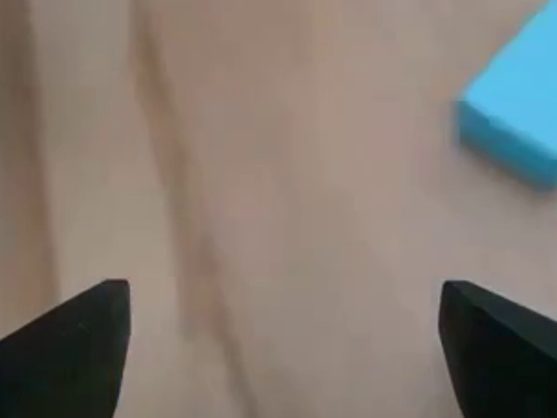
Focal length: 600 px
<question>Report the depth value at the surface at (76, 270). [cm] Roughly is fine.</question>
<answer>17 cm or so.</answer>
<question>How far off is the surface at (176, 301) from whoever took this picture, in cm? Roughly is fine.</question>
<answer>The depth is 16 cm.</answer>
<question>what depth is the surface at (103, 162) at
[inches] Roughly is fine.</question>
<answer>Roughly 7 in from the viewpoint.</answer>
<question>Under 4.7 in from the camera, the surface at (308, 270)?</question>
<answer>No</answer>
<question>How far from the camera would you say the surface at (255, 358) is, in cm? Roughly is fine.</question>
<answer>Maybe 15 cm.</answer>
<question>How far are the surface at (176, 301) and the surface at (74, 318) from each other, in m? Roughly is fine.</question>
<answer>Roughly 0.08 m.</answer>
